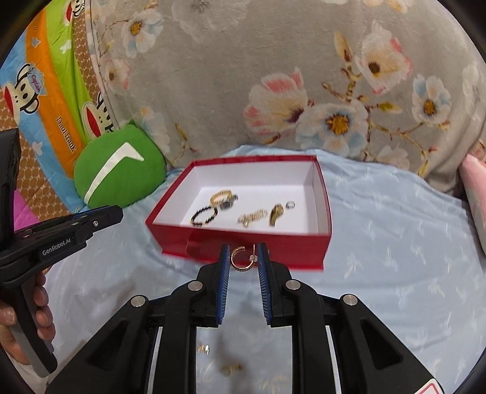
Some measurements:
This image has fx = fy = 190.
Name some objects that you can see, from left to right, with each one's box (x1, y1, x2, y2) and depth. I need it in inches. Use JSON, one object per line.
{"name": "green pillow", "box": [74, 122, 166, 208], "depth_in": 20.8}
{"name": "red box", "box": [146, 155, 331, 270], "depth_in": 10.0}
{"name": "small gold jewelry", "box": [197, 344, 210, 355], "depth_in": 8.1}
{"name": "small gold jewelry", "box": [210, 190, 238, 210], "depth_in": 18.0}
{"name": "small gold jewelry", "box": [238, 209, 268, 228], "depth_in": 16.2}
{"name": "small gold jewelry", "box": [269, 204, 284, 227], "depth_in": 16.1}

